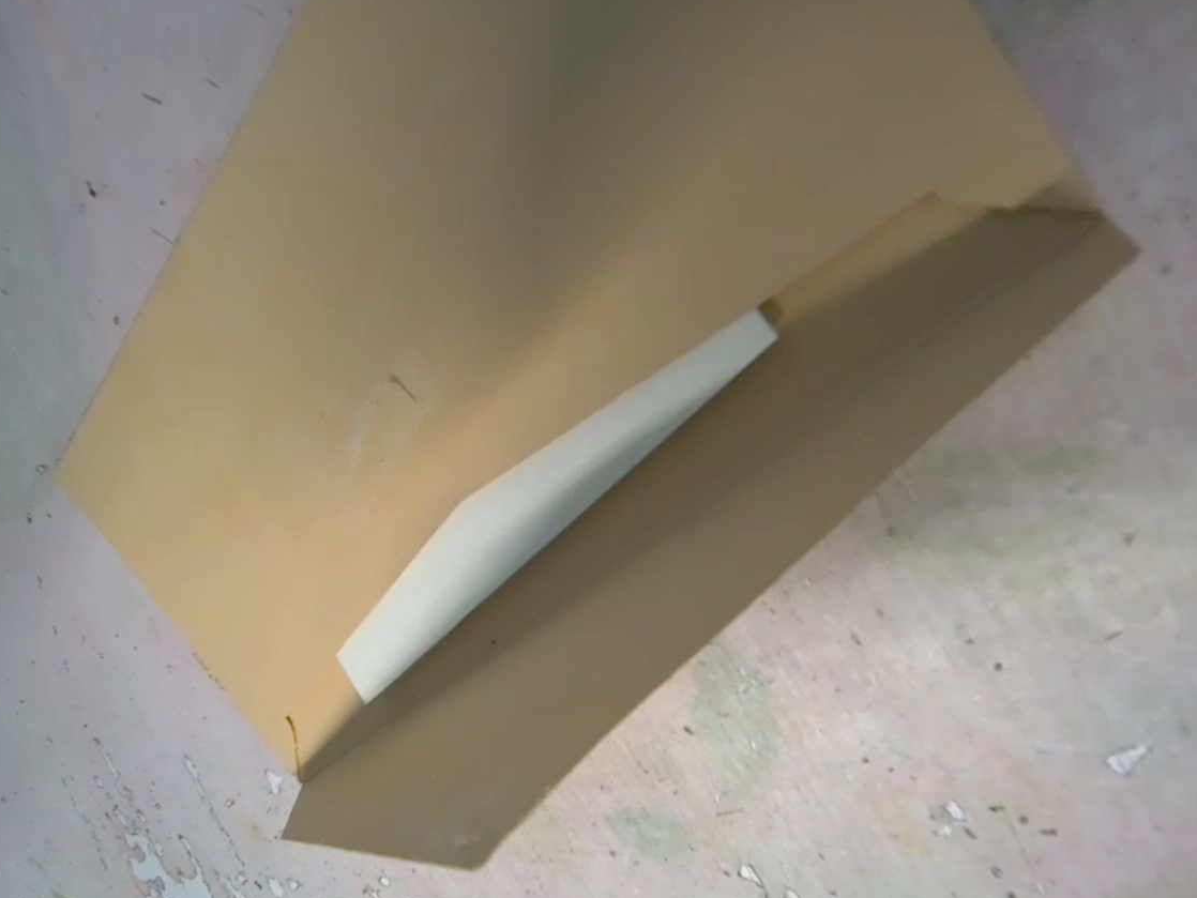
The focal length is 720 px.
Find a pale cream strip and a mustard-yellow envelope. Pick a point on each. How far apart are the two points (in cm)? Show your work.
Pale cream strip: pixel (562, 506), depth: about 14.9 cm
Mustard-yellow envelope: pixel (506, 217), depth: about 13.2 cm
Offset across the image: about 4.9 cm
Depth offset = 14.9 - 13.2 = 1.7 cm
Total distance = sqrt(offset across the image^2 + depth offset^2) = sqrt(4.9^2 + 1.7^2) = 5.2 cm
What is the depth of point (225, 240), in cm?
15.7
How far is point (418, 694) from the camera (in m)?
0.170
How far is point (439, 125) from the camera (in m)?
0.130
